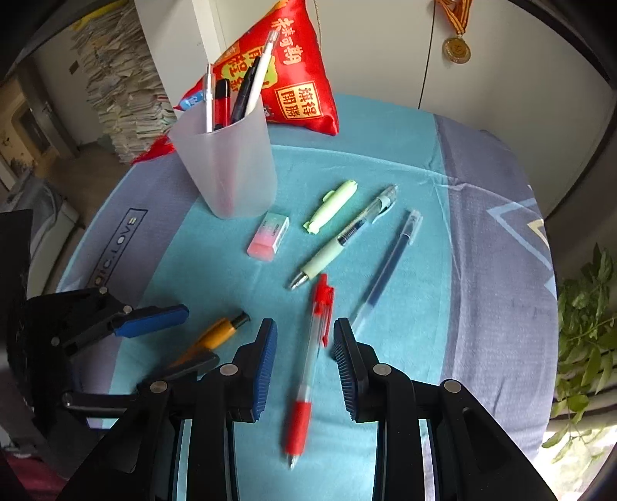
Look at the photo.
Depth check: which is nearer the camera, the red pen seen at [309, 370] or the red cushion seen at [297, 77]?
The red pen.
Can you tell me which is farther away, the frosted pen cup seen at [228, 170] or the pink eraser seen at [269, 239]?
The pink eraser, by depth.
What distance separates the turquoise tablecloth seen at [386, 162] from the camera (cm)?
It's about 22.7 centimeters away.
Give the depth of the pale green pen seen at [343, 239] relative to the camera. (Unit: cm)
It's 18.0 centimeters away.
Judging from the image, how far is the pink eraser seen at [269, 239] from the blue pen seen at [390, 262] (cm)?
Best guess: 9.4 centimeters.
